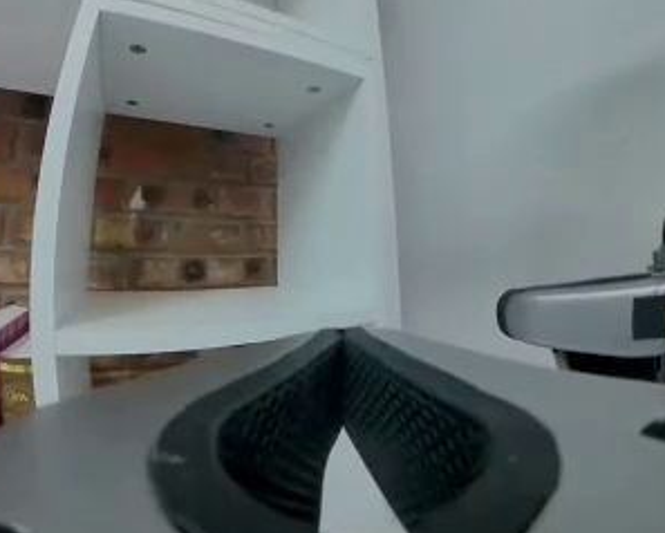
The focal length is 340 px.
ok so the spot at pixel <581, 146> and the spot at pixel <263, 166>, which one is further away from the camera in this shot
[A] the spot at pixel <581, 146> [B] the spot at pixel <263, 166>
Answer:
B
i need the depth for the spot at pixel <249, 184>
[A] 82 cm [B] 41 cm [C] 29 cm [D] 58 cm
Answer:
D
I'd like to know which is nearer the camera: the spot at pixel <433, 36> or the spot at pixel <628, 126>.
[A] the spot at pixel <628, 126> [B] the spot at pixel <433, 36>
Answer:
A
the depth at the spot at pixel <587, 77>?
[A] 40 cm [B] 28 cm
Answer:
A
